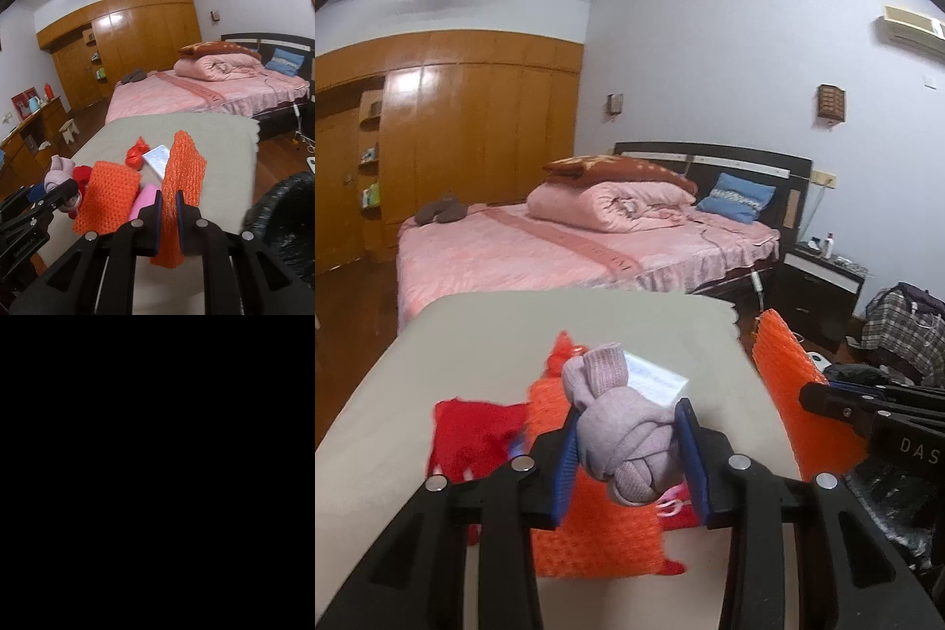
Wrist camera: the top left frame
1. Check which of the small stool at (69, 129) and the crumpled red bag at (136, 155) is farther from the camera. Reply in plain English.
For the small stool at (69, 129) versus the crumpled red bag at (136, 155), the deeper object is the small stool.
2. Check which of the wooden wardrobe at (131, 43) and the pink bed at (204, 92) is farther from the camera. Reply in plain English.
For the wooden wardrobe at (131, 43) versus the pink bed at (204, 92), the deeper object is the wooden wardrobe.
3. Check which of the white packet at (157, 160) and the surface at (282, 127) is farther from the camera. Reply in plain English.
For the white packet at (157, 160) versus the surface at (282, 127), the deeper object is the surface at (282, 127).
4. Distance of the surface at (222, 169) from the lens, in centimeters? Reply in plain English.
The surface at (222, 169) is at a depth of 29.4 centimeters.
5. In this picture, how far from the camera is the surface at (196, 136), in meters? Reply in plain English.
The estimated depth of the surface at (196, 136) from the camera is 0.400 meters.
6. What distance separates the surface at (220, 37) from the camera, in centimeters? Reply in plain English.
The surface at (220, 37) has a depth from the camera of 194.6 centimeters.
